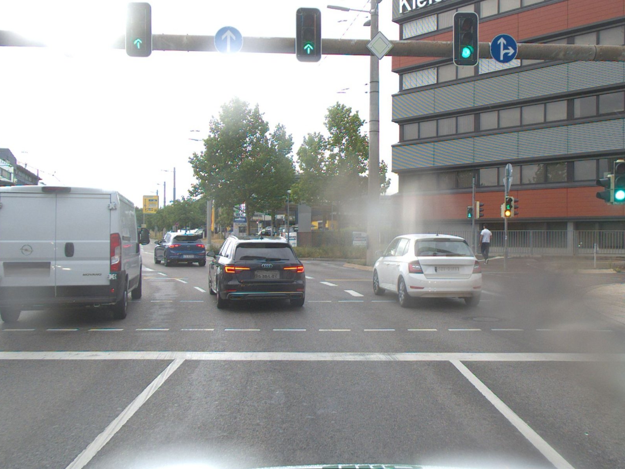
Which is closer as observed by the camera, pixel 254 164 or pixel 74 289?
pixel 74 289

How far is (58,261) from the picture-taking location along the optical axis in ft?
33.2

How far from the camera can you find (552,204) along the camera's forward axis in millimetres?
41893

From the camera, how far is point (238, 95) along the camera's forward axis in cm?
4589

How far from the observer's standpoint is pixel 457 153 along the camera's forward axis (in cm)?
4750

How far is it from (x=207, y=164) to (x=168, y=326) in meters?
36.2

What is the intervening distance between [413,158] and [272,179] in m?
11.5

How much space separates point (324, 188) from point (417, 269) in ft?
90.1

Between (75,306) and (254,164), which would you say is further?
(254,164)

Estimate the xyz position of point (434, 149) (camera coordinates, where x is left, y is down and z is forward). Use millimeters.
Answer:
(-9526, -6359, 49067)

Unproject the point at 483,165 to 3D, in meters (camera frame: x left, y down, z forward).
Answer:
(-12.68, -4.86, 46.17)

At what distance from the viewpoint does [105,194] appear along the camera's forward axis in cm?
1026

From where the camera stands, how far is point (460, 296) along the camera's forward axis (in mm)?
12273

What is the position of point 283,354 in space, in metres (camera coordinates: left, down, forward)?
(0.37, 1.44, 8.02)

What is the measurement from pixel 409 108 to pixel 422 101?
53.1 inches

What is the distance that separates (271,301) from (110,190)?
11.5 feet

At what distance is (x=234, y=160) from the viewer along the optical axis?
44.6 meters

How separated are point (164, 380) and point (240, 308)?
5.31 m

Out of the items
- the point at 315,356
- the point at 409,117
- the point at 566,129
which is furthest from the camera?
the point at 409,117

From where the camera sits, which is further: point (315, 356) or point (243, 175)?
point (243, 175)

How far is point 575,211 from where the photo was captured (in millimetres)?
40787

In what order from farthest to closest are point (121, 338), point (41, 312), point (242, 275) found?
1. point (242, 275)
2. point (41, 312)
3. point (121, 338)

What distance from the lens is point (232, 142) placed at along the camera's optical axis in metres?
44.5
